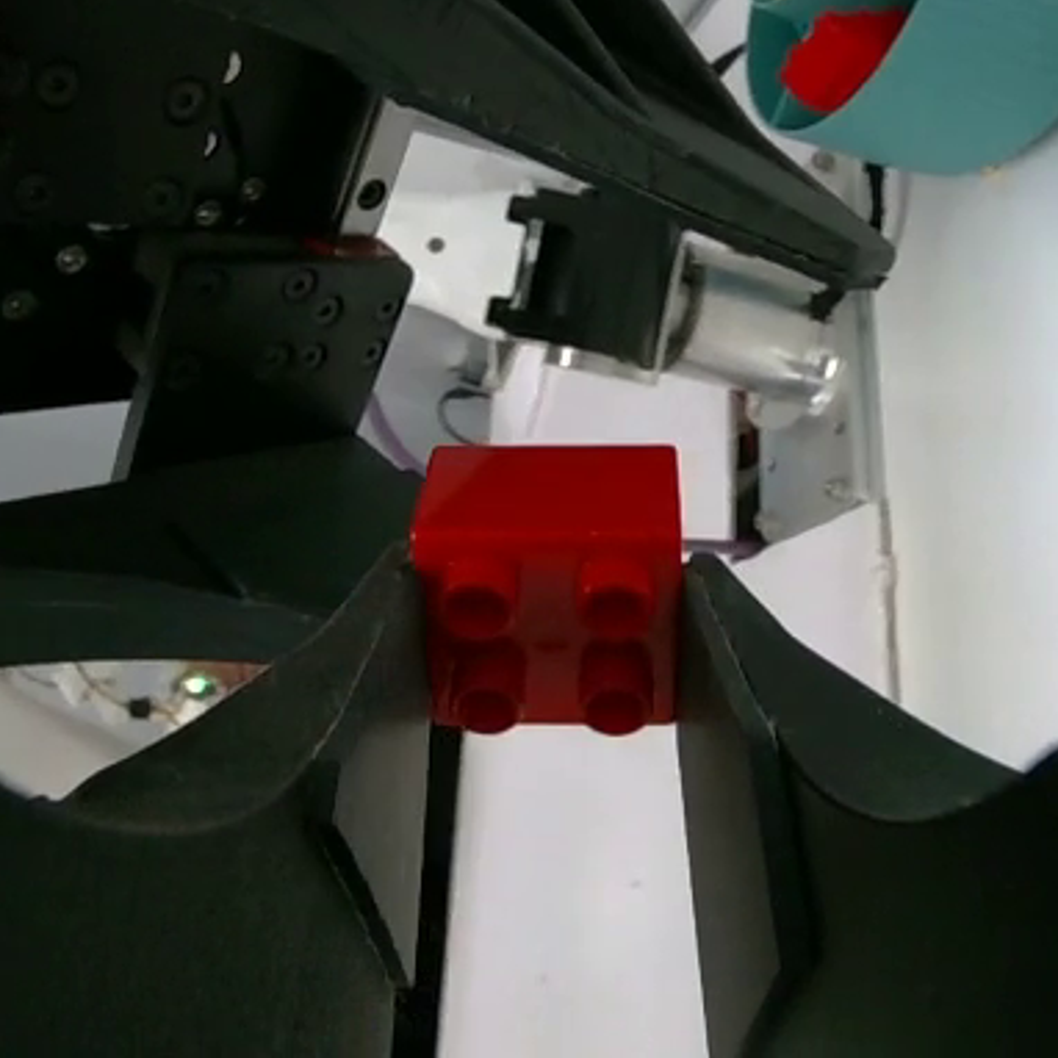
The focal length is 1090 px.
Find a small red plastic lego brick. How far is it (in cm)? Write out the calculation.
Pixel: (547, 533)
Endpoints: (547, 447), (547, 724)
Size in pixels = 724 − 447 = 277 px
True size ≈ 3.4 cm
Depth = focal length × true size ÷ size in pixels = 1090 × 3.4 ÷ 277 = 13.4 cm
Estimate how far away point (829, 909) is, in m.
0.06
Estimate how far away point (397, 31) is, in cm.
12.5
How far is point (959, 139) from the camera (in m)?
0.41
